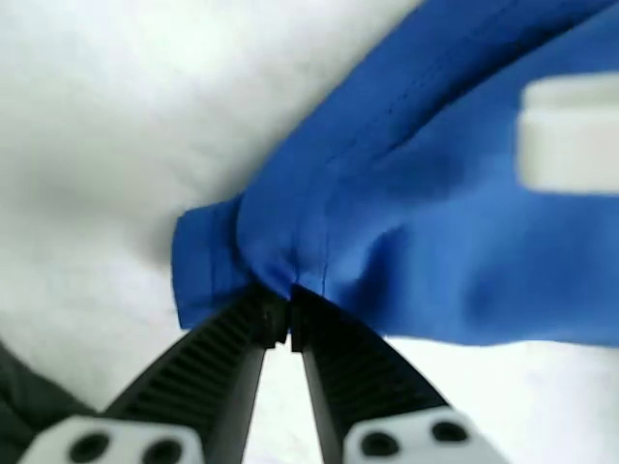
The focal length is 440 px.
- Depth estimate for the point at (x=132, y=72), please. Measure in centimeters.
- 11.6 cm
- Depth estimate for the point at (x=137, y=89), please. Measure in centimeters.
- 11.9 cm
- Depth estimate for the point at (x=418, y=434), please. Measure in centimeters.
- 7.4 cm
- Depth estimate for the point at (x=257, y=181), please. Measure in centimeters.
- 12.8 cm
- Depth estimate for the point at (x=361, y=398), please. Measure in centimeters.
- 8.5 cm
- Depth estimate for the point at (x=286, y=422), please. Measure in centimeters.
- 19.3 cm
